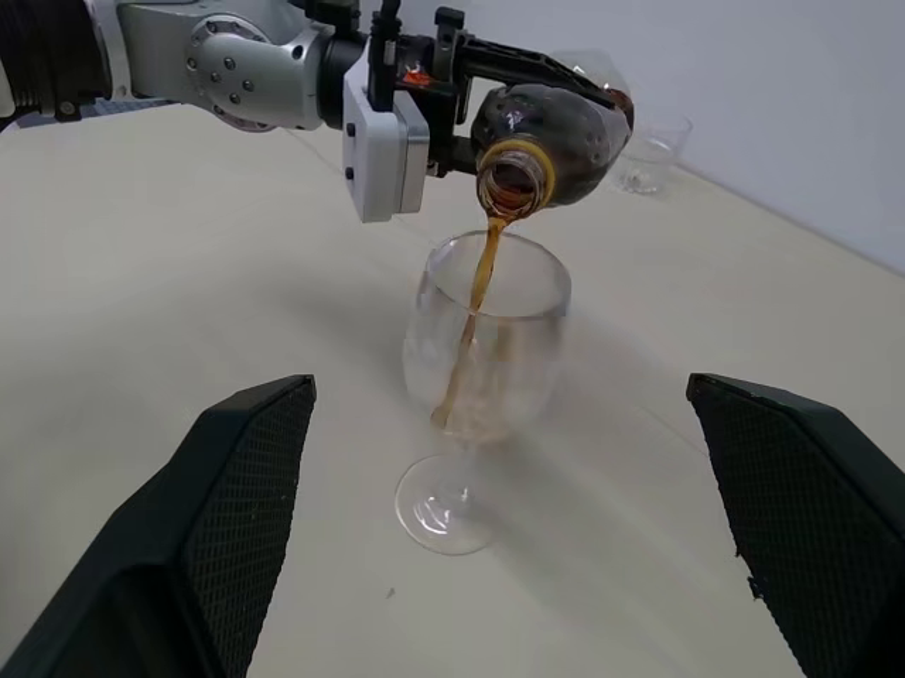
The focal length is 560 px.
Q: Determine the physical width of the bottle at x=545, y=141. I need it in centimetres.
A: 4.7 cm
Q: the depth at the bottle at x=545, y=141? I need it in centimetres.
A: 21.5 cm
